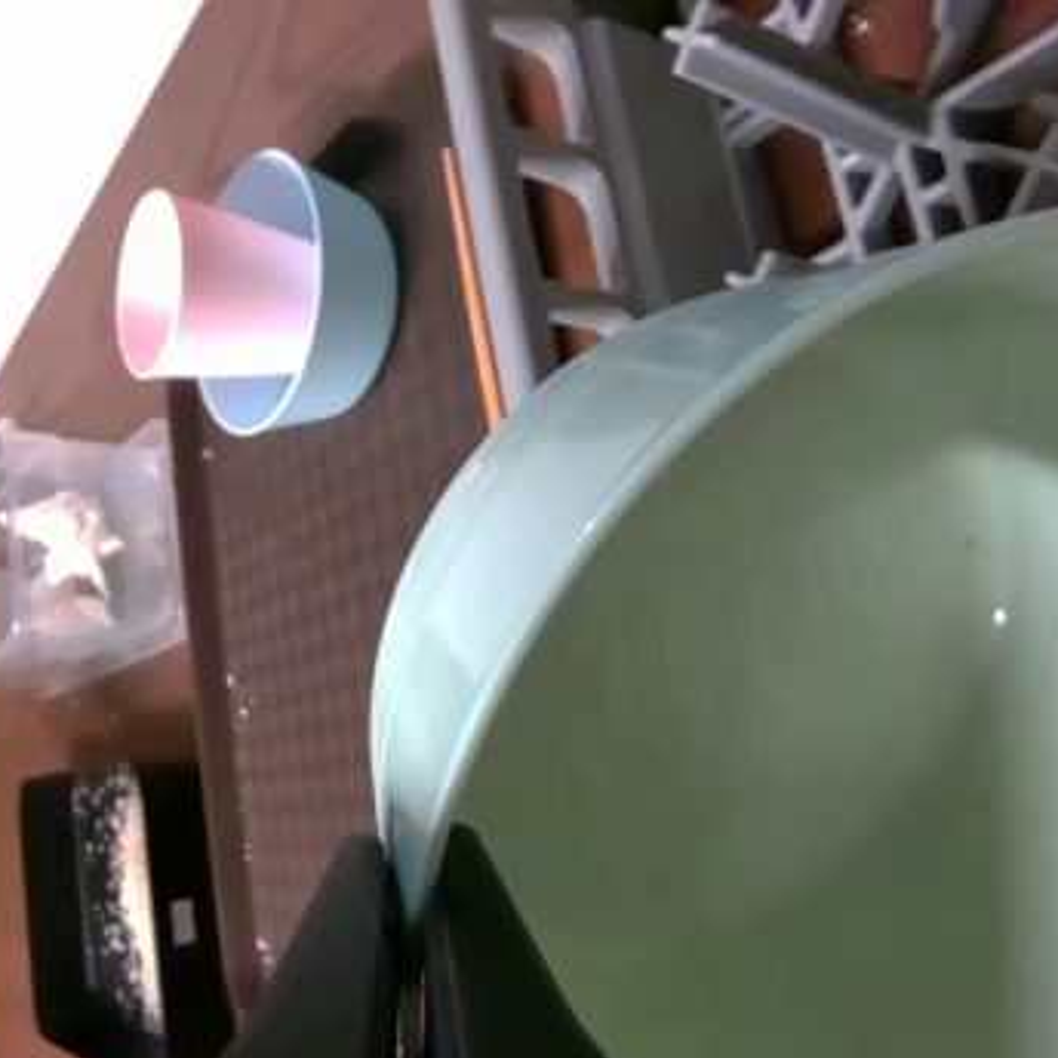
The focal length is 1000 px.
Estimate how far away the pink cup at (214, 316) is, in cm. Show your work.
Physical size ≈ 6.5 cm
Edges: (209, 377), (224, 214)
Apparent size = sqrt((224 - 209)^2 + (377 - 214)^2) = 164 px
Depth = focal length * physical size / apparent size = 1000 * 6.5 / 164 = 39.6 cm
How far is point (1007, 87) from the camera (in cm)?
21.4
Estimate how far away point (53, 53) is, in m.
0.62
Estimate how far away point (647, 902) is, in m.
0.15
